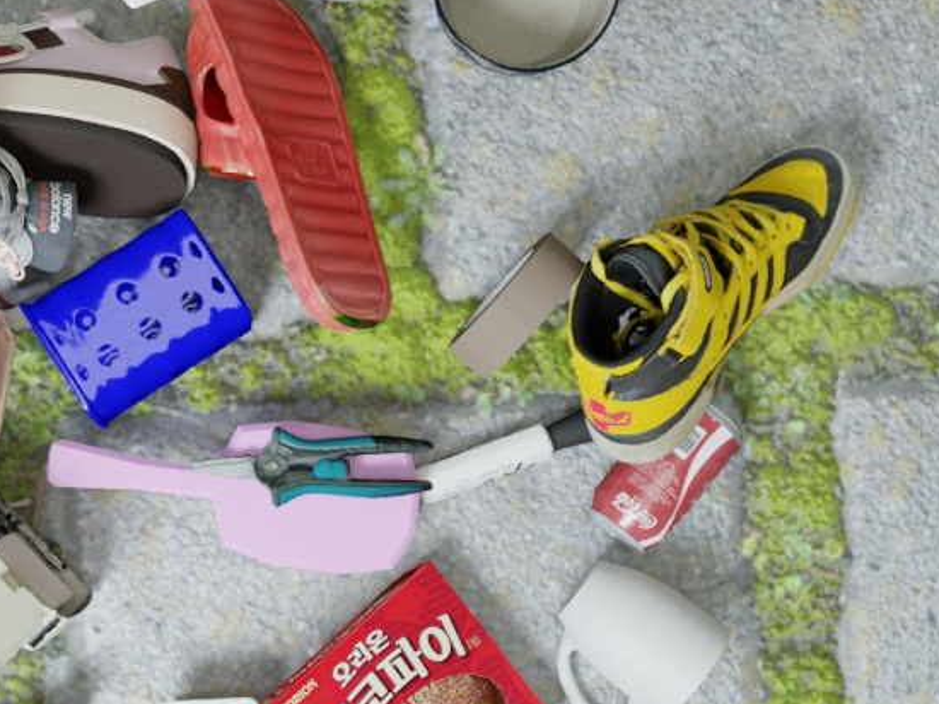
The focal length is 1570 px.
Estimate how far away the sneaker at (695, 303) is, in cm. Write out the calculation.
Edge pixels: (835, 153), (594, 442)
Physical span across the view ≈ 22.4 cm
Span in pixels = √((835 − 594)² + (442 − 153)²) = 376 px
Depth = focal length × physical span ÷ span in pixels = 1570 × 22.4 ÷ 376 = 93.5 cm
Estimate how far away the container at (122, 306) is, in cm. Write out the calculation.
Edge pixels: (57, 369), (221, 263)
Physical span across the view ≈ 11.9 cm
Span in pixels = √((221 − 57)² + (369 − 263)²) = 195 px
Depth = focal length × physical span ÷ span in pixels = 1570 × 11.9 ÷ 195 = 95.8 cm
